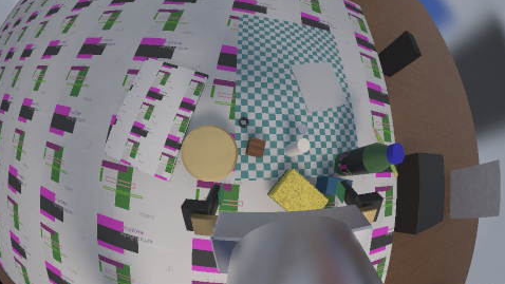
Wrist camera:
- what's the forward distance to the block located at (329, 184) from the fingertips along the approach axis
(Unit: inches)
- 4.6 inches
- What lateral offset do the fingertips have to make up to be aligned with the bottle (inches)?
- right 5.7 inches
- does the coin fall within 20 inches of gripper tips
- yes
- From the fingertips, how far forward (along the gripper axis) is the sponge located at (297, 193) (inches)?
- 4.4 inches
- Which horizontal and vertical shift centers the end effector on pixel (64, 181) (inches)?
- left 15.4 inches, down 2.4 inches
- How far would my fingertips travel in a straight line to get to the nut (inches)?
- 7.1 inches
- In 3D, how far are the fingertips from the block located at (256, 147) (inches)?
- 5.4 inches
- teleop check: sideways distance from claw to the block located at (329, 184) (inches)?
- right 3.7 inches
